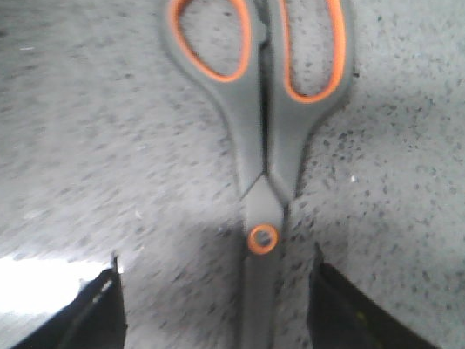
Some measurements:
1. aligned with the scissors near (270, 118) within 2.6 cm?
No
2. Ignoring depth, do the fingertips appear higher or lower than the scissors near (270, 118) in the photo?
In the photo, the fingertips appear lower than the scissors near (270, 118).
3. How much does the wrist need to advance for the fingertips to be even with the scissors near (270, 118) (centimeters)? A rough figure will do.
That'd be 7 cm.
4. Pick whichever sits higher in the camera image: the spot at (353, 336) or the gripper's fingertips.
In the camera image, the gripper's fingertips appear higher than the spot at (353, 336).
